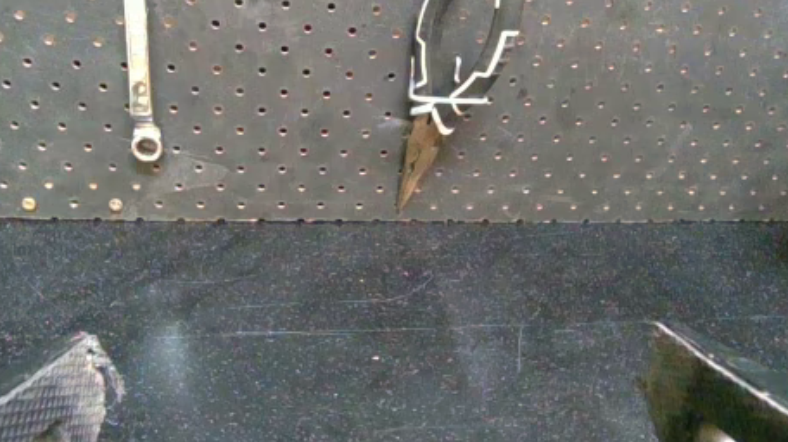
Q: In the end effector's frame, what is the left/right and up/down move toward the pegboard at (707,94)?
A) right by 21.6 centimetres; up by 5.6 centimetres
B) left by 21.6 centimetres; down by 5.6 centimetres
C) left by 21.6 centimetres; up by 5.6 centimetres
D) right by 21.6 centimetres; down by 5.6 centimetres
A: D)
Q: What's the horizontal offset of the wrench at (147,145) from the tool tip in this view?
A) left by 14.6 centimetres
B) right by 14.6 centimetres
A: A)
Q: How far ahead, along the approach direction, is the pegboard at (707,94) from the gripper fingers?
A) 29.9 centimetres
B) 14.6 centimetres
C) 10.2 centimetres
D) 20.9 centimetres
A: A)
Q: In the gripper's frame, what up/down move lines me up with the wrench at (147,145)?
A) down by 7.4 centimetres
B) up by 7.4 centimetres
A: A)
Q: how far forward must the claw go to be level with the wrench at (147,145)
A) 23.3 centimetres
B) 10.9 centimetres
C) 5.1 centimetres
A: A)
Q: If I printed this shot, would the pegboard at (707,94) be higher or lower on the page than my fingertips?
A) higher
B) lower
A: A)
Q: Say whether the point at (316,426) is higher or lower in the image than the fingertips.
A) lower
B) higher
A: A)
